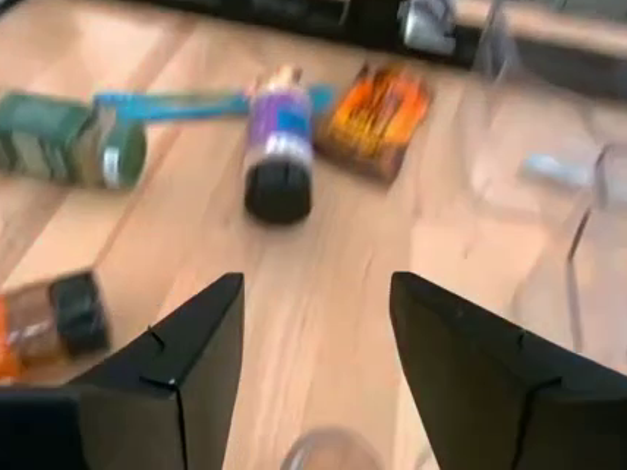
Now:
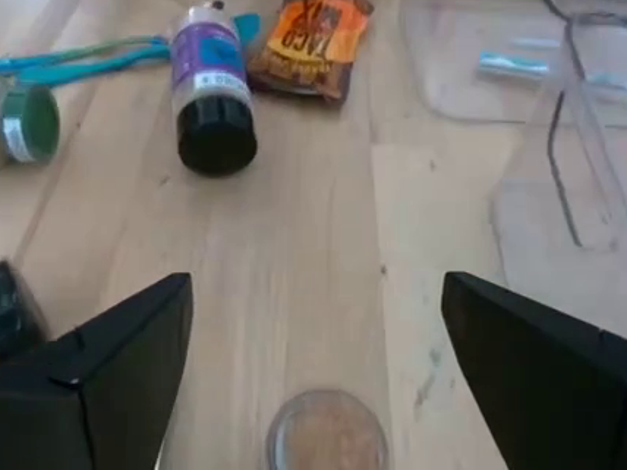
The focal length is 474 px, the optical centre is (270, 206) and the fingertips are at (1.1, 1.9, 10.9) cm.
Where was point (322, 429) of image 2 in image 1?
[331, 466]
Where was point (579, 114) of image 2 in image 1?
[596, 235]
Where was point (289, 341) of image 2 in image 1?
[313, 382]
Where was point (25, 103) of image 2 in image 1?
[125, 139]
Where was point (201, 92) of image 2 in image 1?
[272, 153]
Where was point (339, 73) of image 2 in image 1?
[394, 151]
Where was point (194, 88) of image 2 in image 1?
[266, 148]
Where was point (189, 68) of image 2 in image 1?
[265, 130]
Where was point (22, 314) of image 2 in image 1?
[98, 315]
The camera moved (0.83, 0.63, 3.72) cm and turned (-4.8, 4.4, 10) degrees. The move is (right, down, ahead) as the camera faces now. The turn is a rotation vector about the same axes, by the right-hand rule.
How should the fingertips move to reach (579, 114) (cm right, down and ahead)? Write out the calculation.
In image 1: (596, 235)
Lens distortion: small
Corrected for the turn = (596, 235) rotated by (4.8, -4.4, -10) degrees = (543, 144)
Parallax in x = 543 - 579 = -36 px
Pixels from centre = 543 - 270 = 273 px
Depth = (focal length · move right - pixels from centre · move ahead) / parallax = (474 · 0.83 - 273 · 3.72) / (-36) = (393.42 - 1015.56) / (-36) = -622.14 / (-36) = 17.3 cm
Right of the camera ≈ 11.4 cm
Down from the camera ≈ -3.4 cm
From the fingertips = (right, down, depth) - fingertips = (11.4, -3.4, 17.3) - (1.1, 1.9, 10.9) = (10.3, -5.3, 6.4) cm
Is that point where the fingertips would close? no
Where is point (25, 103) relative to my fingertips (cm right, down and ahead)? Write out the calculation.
In image 1: (125, 139)
Lens distortion: small
Corrected for the turn = (125, 139) rotated by (4.8, -4.4, -10) degrees = (69, 126)
Parallax in x = 69 - 25 = 44 px
Pixels from centre = 69 - 270 = -201 px
Depth = (focal length · move right - pixels from centre · move ahead) / parallax = (474 · 0.83 - (-201) · 3.72) / 44 = (393.42 - (-747.72)) / 44 = 1141.14 / 44 = 25.9 cm
Right of the camera = (x - centre x) · depth / focal length = (25 - 270) · 25.9 / 474 = -13.4 cm
Down from the camera = (y - centre y) · depth / focal length = (103 - 206) · 25.9 / 474 = -5.6 cm
From the fingertips = (right, down, depth) - fingertips = (-13.4, -5.6, 25.9) - (1.1, 1.9, 10.9) = (-14.5, -7.5, 15.0) cm
Is that point where the fingertips would close? no
